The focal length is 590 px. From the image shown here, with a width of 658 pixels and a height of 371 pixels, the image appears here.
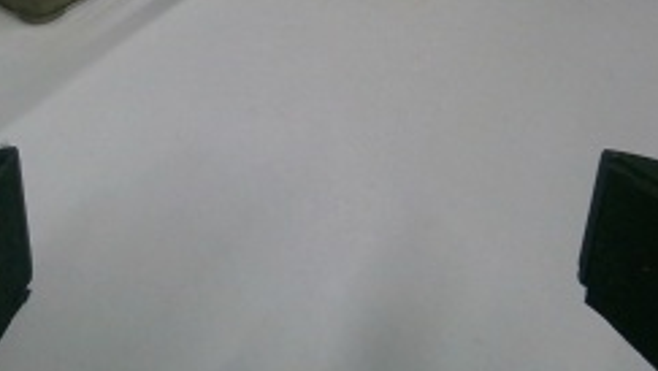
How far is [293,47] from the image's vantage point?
0.773ft

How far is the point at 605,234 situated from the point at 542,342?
0.092 meters

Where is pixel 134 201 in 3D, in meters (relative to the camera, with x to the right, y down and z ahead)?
(-0.059, 0.005, 0.174)

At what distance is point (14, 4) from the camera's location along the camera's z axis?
21.2 centimetres

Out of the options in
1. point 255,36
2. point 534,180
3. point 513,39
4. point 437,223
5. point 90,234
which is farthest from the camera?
point 513,39

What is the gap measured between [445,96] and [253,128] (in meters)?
0.078

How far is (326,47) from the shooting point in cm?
23.9

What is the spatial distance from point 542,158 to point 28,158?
175mm

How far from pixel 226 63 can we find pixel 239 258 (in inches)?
3.44

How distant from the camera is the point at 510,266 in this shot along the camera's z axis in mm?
185

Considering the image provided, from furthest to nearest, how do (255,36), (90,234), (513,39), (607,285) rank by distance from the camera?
(513,39) → (255,36) → (90,234) → (607,285)

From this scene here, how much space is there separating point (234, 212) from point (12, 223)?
102 mm

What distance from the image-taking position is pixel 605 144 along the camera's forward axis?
0.753 feet

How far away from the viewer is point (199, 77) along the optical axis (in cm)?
21.5

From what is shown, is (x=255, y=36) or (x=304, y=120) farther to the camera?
(x=255, y=36)

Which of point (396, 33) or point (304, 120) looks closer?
point (304, 120)

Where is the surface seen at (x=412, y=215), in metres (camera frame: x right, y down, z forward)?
(0.026, 0.009, 0.191)

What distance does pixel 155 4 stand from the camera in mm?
239

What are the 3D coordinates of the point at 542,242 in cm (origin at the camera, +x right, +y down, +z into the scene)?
(6.5, 1.7, 19.4)

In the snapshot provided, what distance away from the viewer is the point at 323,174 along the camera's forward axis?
19.5 cm

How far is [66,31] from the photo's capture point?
218mm

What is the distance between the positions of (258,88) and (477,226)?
9.0 centimetres
